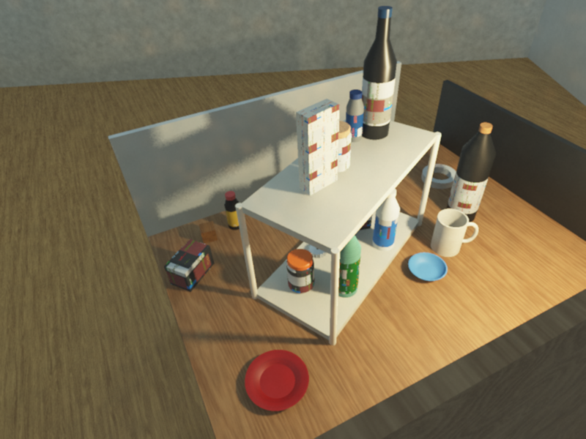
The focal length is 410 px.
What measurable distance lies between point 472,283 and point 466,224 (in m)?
0.157

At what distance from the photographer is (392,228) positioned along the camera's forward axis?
111.8 centimetres

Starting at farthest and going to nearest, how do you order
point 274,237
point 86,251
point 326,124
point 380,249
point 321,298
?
1. point 86,251
2. point 274,237
3. point 380,249
4. point 321,298
5. point 326,124

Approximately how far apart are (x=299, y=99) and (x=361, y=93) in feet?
2.041

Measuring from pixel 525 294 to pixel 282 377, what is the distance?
654 mm

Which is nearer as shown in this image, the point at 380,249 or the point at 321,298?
the point at 321,298

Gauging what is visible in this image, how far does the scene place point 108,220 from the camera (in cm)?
257.7

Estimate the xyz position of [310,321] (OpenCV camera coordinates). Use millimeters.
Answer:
(42, 249, 1011)

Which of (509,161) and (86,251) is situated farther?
(86,251)

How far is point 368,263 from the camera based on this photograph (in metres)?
1.143

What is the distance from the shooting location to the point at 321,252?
1.164 m

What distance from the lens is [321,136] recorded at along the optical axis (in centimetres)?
82.7

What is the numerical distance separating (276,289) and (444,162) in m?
0.832

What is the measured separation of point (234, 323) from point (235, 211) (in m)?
0.353

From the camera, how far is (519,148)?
1.283 meters

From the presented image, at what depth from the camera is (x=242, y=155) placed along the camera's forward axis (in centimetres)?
159.9

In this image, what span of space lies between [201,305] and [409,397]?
2.845ft

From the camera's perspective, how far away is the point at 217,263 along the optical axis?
1194mm

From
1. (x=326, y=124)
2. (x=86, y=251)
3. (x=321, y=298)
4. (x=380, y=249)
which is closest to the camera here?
(x=326, y=124)

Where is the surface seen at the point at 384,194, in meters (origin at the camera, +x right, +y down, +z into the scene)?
(0.196, -0.053, 0.891)

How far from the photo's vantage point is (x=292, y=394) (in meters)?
0.888

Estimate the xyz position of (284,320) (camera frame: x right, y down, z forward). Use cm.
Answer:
(-2.1, 25.2, 103.8)

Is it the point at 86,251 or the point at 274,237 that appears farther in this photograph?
the point at 86,251
